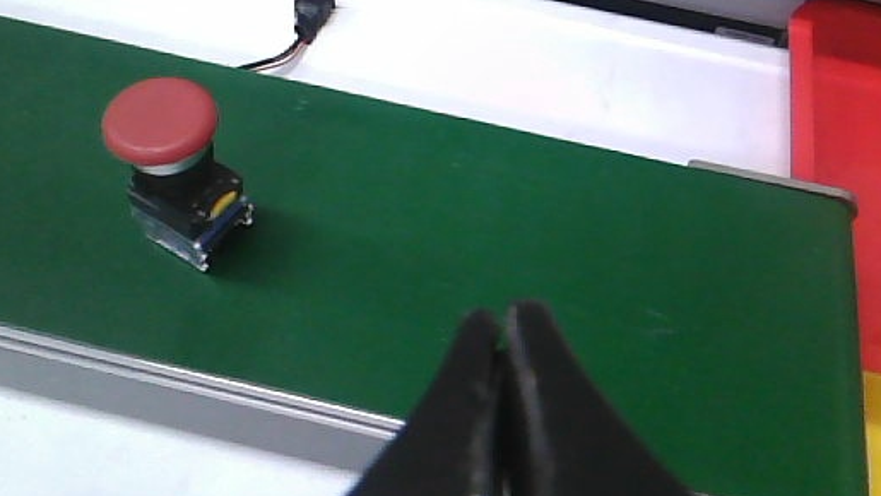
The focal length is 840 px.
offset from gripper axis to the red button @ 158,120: 12.1 cm to the left; 2.4 cm down
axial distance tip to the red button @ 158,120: 17.6 cm
